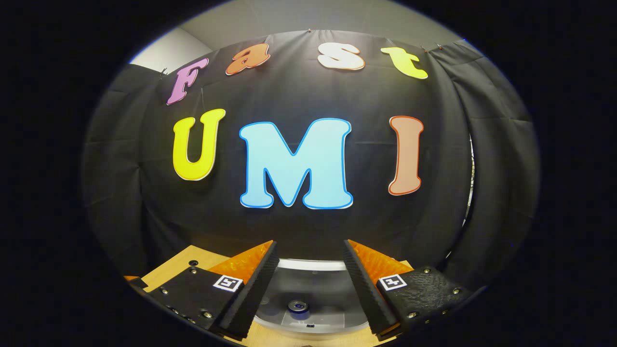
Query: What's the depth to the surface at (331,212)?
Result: Looking through the camera, the surface at (331,212) is about 17.7 in away.
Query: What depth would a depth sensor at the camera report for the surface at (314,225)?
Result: Along the camera's viewing axis, the surface at (314,225) is 18.3 in out.
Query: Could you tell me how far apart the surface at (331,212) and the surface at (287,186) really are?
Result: Going straight from the surface at (331,212) to the surface at (287,186) covers 6.3 in.
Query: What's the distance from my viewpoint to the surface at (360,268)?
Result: The z-distance from the camera to the surface at (360,268) is 3.5 in.
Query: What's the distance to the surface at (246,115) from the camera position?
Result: The scene depth at the surface at (246,115) is 17.0 in.
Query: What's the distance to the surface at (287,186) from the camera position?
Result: Relative to the camera, the surface at (287,186) sits at a depth of 16.9 in.
